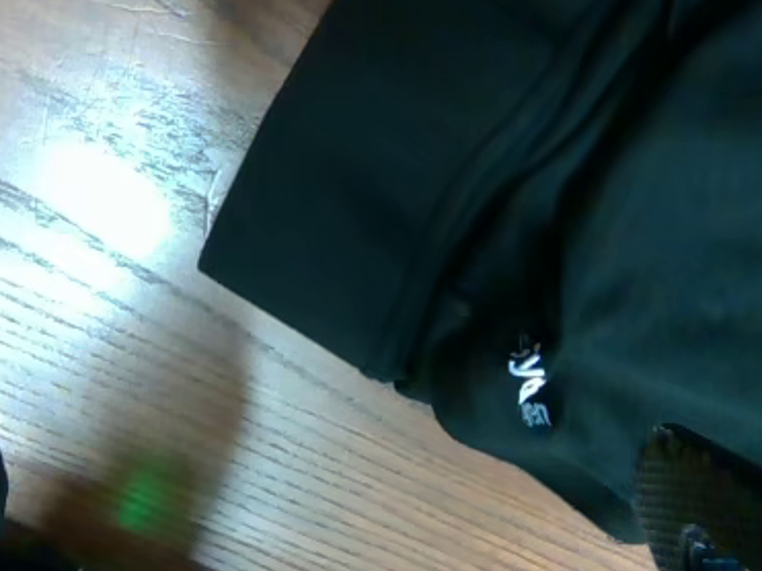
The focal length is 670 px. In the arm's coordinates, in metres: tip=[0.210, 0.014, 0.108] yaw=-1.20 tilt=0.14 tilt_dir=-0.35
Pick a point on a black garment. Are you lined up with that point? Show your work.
Black garment: pixel (611, 153)
Where the gripper would land: (284, 201)
Error right in the image ≈ 0.092 m
Error up in the image ≈ 0.020 m
Image right, in the arm's axes = (cos(yaw), sin(yaw)) = (cos(-1.20), sin(-1.20)) = (0.362, -0.932)
Image up, in the arm's axes = (-sin(yaw), cos(yaw)) = (0.932, 0.362)
Move = error right * image right + error up * image up = 0.092 * (0.362, -0.932) + 0.020 * (0.932, 0.362) = (0.052, -0.079) m
New position = tip + move = (0.210, 0.014) + (0.052, -0.079) = (0.262, -0.065) m
Length of the move = sqrt(0.052^2 + (-0.079)^2) = 0.095 m
Lined up (within 0.02 m)? 0.095 >= 0.02, so no
